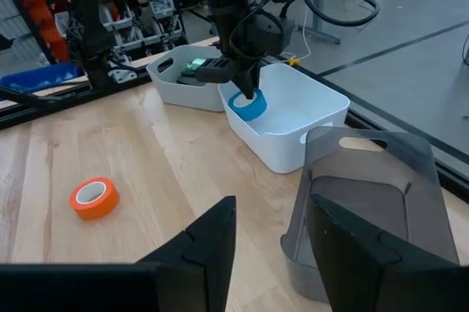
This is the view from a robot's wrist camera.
### Which horizontal direction must the orange tape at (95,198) itself travel to be centred in the picture?
right

### Toward the white bin at (307,107): must the orange tape shift left or right in the frame?
right

### The blue tape roll: which way does the orange tape have to move to get there, right or left?
right

### To reach the orange tape in this image, which way should the blue tape roll go vertically?
down

